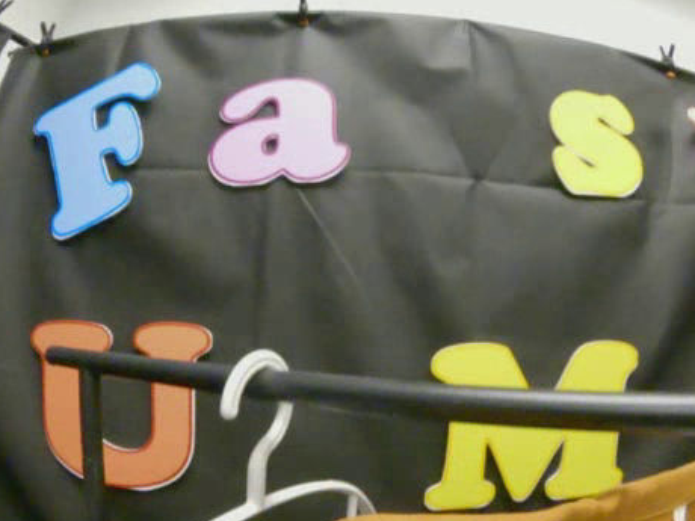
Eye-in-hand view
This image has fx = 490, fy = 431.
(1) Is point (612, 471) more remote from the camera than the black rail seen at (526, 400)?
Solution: Yes.
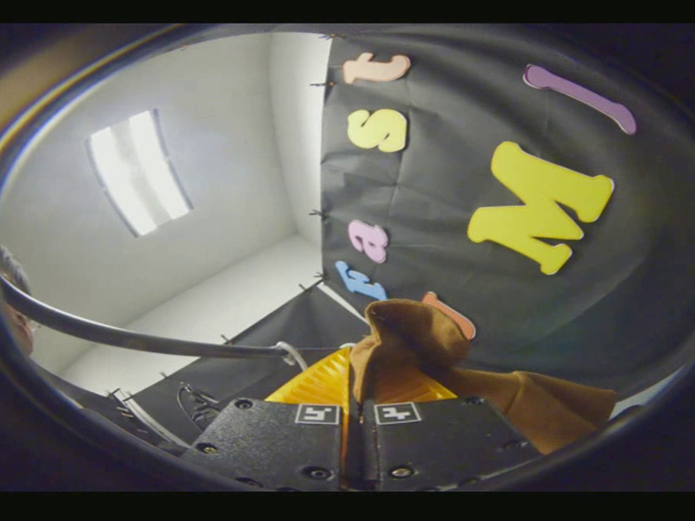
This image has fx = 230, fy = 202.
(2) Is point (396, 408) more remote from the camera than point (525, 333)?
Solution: No.
